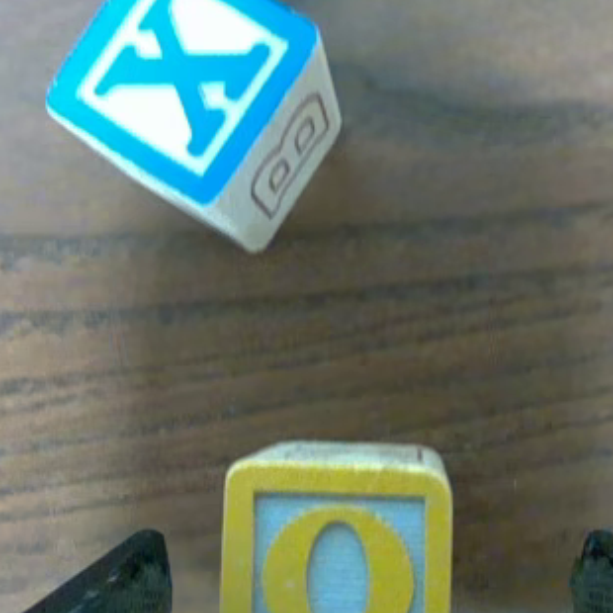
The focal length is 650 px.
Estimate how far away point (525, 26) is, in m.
0.118
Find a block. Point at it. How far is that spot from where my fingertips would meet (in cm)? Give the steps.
Where the fingertips would meet: at (361, 570), depth ≈ 9.5 cm
Block: at (337, 507), depth ≈ 8.0 cm
Forward = object depth − fingertip depth = 8.0 − 9.5 = -1.5 cm
Right of the fingertips ≈ -0.3 cm
Down from the fingertips ≈ -1.3 cm
Distance = √(forward² + right² + down²) = √((-1.5)² + (-0.3)² + (-1.3)²) = 2.0 cm
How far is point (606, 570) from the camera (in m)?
0.080
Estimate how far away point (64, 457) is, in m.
0.118
